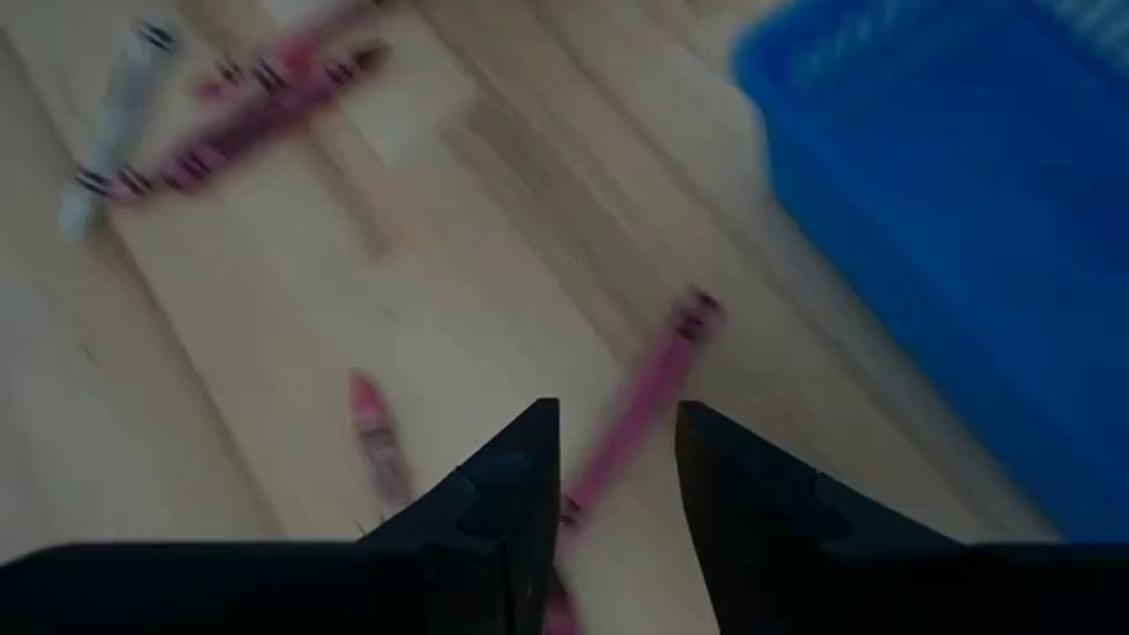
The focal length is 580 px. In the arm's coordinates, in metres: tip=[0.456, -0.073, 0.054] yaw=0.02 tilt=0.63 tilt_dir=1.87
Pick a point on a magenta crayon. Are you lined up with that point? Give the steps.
Magenta crayon: at (644, 397)
Where the gripper would land if lowered vertically: (646, 432)
Gap right in the image ~ -0.001 m
Gap up in the image ~ 0.010 m
Image right, in the arm's axes = (cos(yaw), sin(yaw)) = (cos(0.02), sin(0.02)) = (1.000, 0.020)
Image up, in the arm's axes = (-sin(yaw), cos(yaw)) = (-0.020, 1.000)
Move = gap right * image right + gap up * image up = -0.001 * (1.000, 0.020) + 0.010 * (-0.020, 1.000) = (-0.001, 0.010) m
Goal = tip + move = (0.456, -0.073) + (-0.001, 0.010) = (0.455, -0.063) m
Length of the move = sqrt((-0.001)**2 + 0.010**2) = 0.010 m
Lined up (within 0.02 m)? 0.010 < 0.02, so yes
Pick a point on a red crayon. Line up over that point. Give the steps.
Red crayon: at (380, 433)
Where the gripper would land if lowered vertically: (646, 432)
Gap right in the image ~ -0.079 m
Gap up in the image ~ 0.001 m
Image right, in the arm's axes = (cos(yaw), sin(yaw)) = (cos(0.02), sin(0.02)) = (1.000, 0.020)
Image up, in the arm's axes = (-sin(yaw), cos(yaw)) = (-0.020, 1.000)
Move = gap right * image right + gap up * image up = -0.079 * (1.000, 0.020) + 0.001 * (-0.020, 1.000) = (-0.079, -0.001) m
Goal = tip + move = (0.456, -0.073) + (-0.079, -0.001) = (0.377, -0.074) m
Length of the move = sqrt((-0.079)**2 + (-0.001)**2) = 0.079 m
Lined up before the move (within 0.02 m)? 0.079 >= 0.02, so no
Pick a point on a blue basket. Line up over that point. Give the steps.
Blue basket: at (971, 196)
Where the gripper would land if lowered vertically: (646, 432)
Gap right in the image ~ 0.092 m
Gap up in the image ~ 0.064 m
Image right, in the arm's axes = (cos(yaw), sin(yaw)) = (cos(0.02), sin(0.02)) = (1.000, 0.020)
Image up, in the arm's axes = (-sin(yaw), cos(yaw)) = (-0.020, 1.000)
Move = gap right * image right + gap up * image up = 0.092 * (1.000, 0.020) + 0.064 * (-0.020, 1.000) = (0.091, 0.066) m
Goal = tip + move = (0.456, -0.073) + (0.091, 0.066) = (0.547, -0.007) m
Length of the move = sqrt(0.091**2 + 0.066**2) = 0.112 m
Lined up before the move (within 0.02 m)? 0.112 >= 0.02, so no
